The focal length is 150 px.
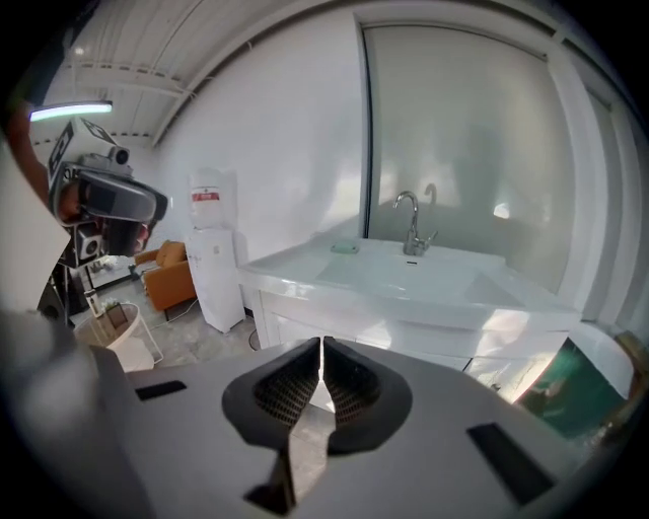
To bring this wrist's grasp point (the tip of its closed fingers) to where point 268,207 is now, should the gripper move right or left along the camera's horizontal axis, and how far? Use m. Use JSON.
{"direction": "left", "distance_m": 0.321}

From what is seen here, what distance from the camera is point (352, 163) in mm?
593

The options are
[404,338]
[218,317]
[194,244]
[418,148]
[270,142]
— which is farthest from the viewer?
[218,317]

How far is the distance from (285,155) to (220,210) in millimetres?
598

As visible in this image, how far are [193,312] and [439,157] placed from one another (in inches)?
83.10

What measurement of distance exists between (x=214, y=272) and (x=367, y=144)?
46.33 inches

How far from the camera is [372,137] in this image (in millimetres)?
621

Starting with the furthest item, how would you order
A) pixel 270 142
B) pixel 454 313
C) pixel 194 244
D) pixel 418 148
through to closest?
pixel 194 244 > pixel 270 142 > pixel 418 148 > pixel 454 313

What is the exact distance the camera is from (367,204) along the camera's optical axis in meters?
0.709

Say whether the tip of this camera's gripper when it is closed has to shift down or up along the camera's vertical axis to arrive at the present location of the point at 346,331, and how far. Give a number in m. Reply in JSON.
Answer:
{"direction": "down", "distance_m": 0.114}

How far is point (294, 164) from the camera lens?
0.696 metres

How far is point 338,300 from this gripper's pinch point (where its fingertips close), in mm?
188

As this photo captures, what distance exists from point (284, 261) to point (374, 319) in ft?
0.974

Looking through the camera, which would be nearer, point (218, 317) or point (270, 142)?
point (270, 142)

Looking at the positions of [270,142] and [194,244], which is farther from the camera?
[194,244]

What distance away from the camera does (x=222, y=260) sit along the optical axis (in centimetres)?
95.8

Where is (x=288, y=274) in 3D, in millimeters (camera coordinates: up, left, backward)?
(-34, 88, -361)

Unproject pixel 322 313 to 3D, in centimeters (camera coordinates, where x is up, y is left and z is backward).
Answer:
(-12.5, 0.5, -34.6)

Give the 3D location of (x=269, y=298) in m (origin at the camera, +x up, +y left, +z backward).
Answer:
(-0.105, 0.153, -0.400)

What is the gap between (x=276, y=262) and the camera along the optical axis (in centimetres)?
43.6

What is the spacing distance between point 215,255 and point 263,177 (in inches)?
23.63

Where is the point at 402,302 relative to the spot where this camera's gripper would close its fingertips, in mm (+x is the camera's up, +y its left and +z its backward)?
(-22, -142, -142)

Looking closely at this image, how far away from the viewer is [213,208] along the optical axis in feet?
2.875

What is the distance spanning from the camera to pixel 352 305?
28.2cm

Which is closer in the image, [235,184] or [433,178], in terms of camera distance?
[433,178]

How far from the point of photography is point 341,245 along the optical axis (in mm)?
640

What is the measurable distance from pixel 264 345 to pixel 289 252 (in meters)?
0.351
